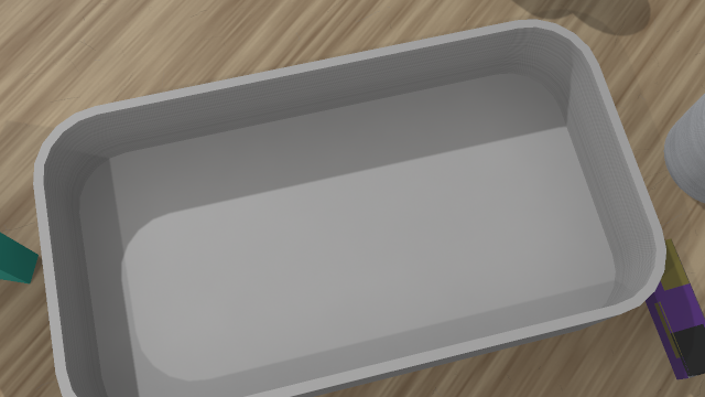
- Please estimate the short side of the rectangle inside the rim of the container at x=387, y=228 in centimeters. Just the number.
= 13
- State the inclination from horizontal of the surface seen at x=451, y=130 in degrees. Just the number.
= 0
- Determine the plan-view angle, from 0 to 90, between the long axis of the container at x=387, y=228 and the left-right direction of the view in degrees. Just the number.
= 14
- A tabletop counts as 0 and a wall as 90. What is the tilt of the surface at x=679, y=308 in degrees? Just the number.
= 0
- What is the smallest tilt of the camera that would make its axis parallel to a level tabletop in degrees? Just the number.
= 72
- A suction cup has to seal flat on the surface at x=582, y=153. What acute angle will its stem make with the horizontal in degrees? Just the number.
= 1
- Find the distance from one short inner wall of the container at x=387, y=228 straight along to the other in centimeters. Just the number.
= 24
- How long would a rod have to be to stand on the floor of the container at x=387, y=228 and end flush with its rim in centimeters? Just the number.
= 4
